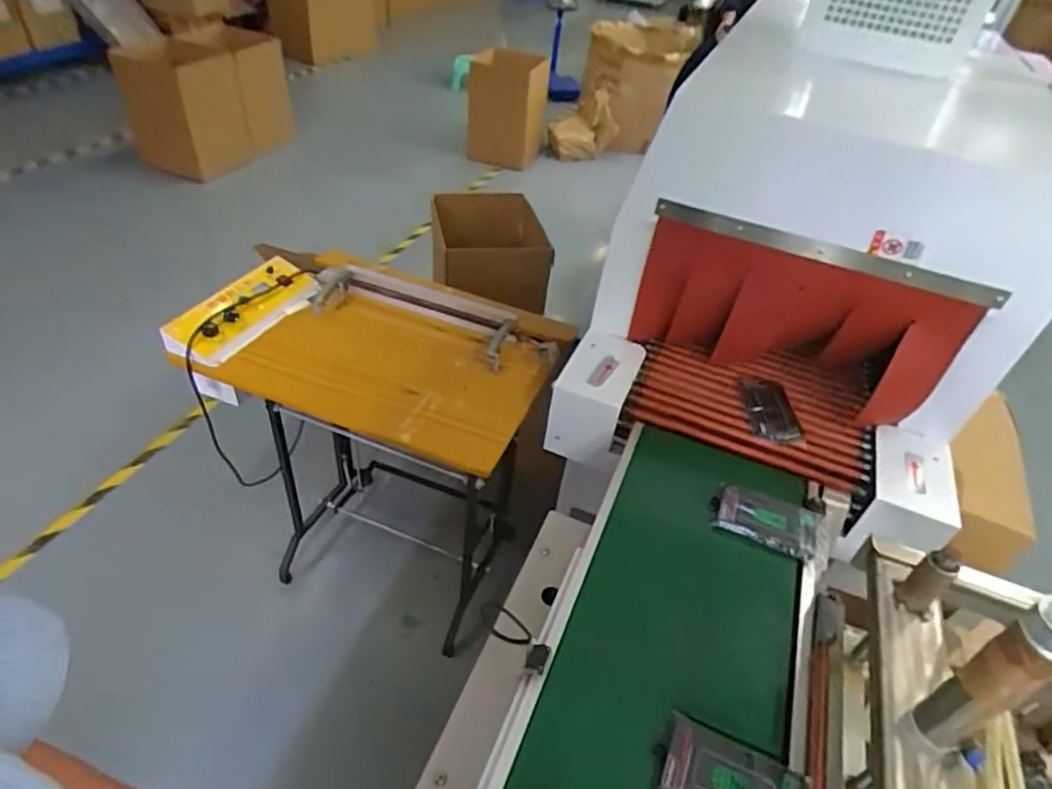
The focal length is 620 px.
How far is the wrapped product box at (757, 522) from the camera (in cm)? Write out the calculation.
Endpoints: (710, 501), (816, 539)
True size ≈ 16.3 cm
Apparent size = √((816 - 710)² + (539 - 501)²) = 113 px
Distance from the camera = focal length × true size / apparent size = 620 × 16.3 / 113 = 89.4 cm
